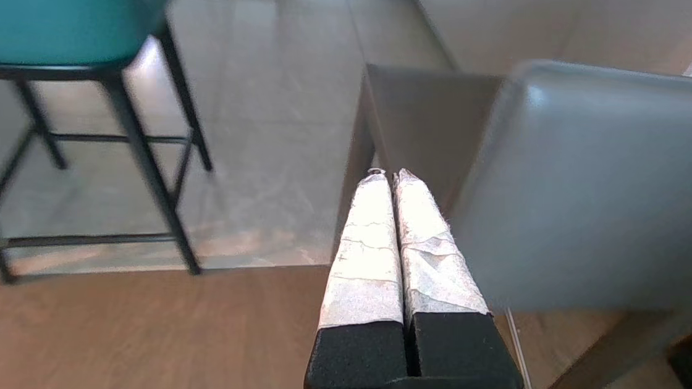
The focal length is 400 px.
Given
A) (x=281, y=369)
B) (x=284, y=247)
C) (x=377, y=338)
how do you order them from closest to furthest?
(x=377, y=338) < (x=281, y=369) < (x=284, y=247)

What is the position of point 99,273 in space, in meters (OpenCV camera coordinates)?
(-0.583, 0.188, 0.952)

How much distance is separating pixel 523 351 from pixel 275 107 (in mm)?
1124

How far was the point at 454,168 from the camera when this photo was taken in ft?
1.612

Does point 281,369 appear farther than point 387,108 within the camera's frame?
Yes

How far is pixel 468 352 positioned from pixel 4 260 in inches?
43.22

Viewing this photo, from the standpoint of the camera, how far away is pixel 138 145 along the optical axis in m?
0.719

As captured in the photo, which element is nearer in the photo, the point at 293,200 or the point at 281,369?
the point at 281,369

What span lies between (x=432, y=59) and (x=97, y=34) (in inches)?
62.61

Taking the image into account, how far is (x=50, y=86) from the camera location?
139.8 centimetres

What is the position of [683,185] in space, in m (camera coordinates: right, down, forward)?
(0.236, -0.006, 0.272)

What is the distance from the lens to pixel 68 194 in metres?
1.096

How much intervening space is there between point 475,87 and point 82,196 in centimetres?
104.3

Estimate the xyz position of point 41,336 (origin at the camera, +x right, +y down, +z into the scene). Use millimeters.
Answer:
(-639, 298, 840)

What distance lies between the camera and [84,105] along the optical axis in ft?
4.455

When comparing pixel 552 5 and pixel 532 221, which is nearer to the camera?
pixel 532 221

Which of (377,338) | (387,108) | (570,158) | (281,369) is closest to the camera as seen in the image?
(377,338)

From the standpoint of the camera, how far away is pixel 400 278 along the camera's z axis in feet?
0.289

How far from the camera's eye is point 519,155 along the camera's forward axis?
242 millimetres

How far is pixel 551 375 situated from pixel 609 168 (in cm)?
86.4

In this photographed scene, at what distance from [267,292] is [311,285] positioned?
0.111 m

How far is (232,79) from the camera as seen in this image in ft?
5.183

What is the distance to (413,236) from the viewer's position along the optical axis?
0.316ft
